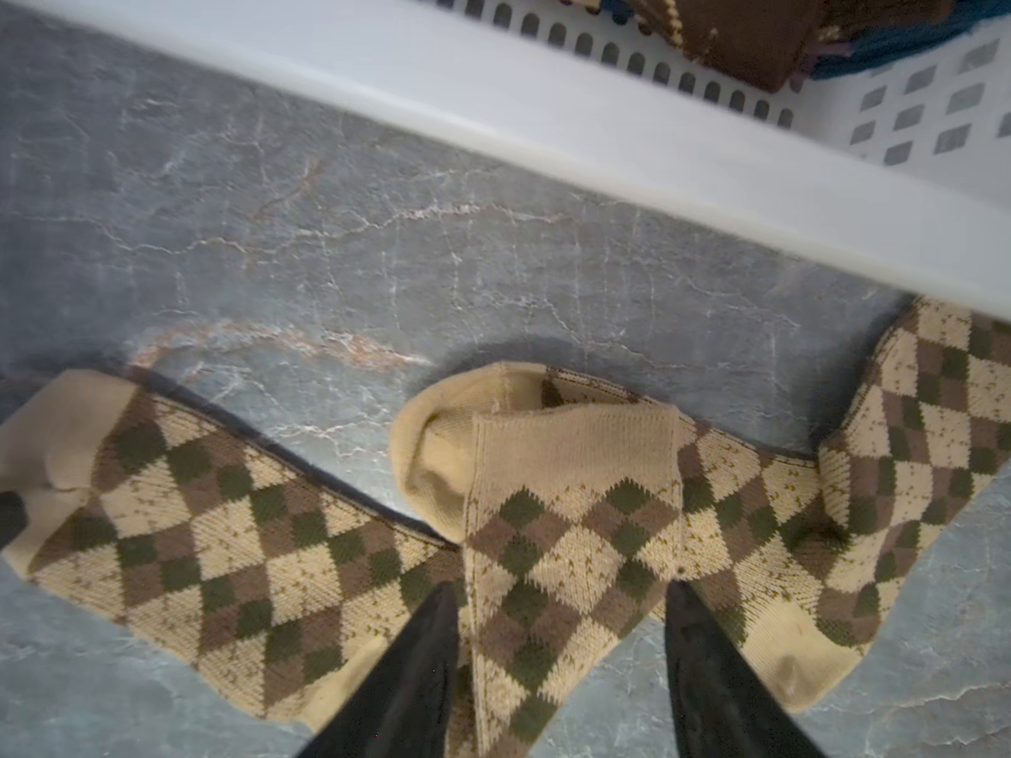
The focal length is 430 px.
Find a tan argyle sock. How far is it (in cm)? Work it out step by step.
Pixel: (178, 532)
Endpoints: (154, 642), (256, 448)
Size in pixels = √((256 - 154)² + (642 - 448)²) = 219 px
Actual size ≈ 7.8 cm
Distance = focal length · actual size / size in pixels = 430 · 7.8 / 219 = 15.3 cm
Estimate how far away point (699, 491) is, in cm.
16.0
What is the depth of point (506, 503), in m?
0.14
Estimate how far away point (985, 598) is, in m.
0.18
